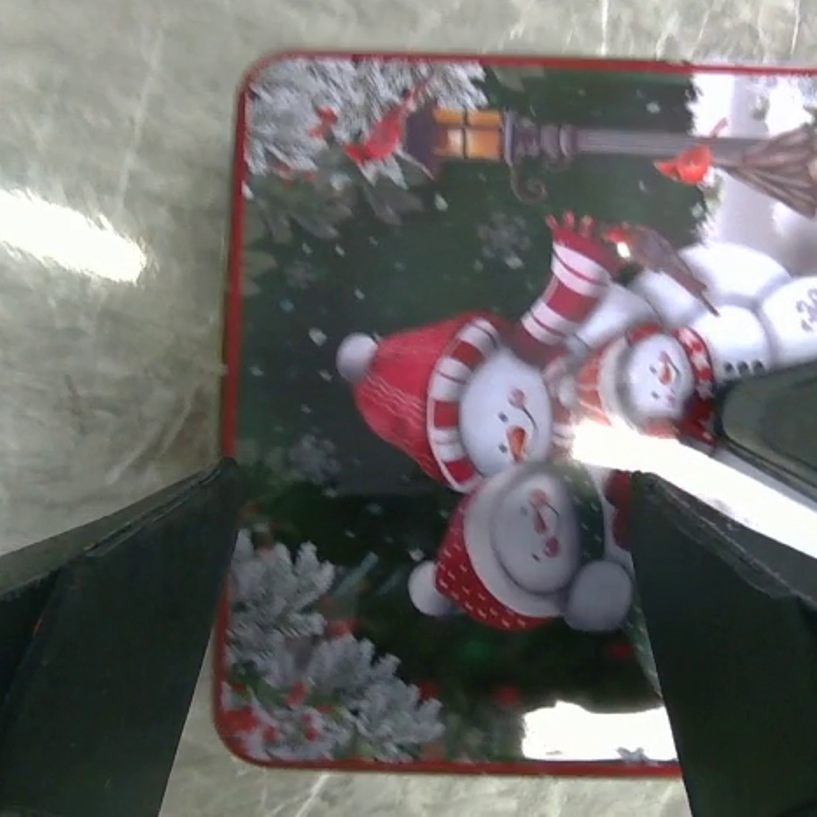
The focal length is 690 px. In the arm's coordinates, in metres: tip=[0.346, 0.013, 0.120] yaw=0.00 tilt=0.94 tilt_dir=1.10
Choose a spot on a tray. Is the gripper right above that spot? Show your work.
Tray: at (502, 265)
Spot straight below the gripper: (430, 482)
Gap right in the image ≈ 0.017 m
Gap up in the image ≈ 0.048 m
Image right, in the arm's axes = (cos(yaw), sin(yaw)) = (cos(0.00), sin(0.00)) = (1.000, 0.000)
Image up, in the arm's axes = (-sin(yaw), cos(yaw)) = (0.000, 1.000)
Move = gap right · image right + gap up · image up = 0.017 · (1.000, 0.000) + 0.048 · (0.000, 1.000) = (0.017, 0.048) m
New position = tip + move = (0.346, 0.013) + (0.017, 0.048) = (0.363, 0.061) m
Length of the move = √(0.017² + 0.048²) = 0.051 m
Lined up (within 0.02 m)? 0.051 ≥ 0.02, so no
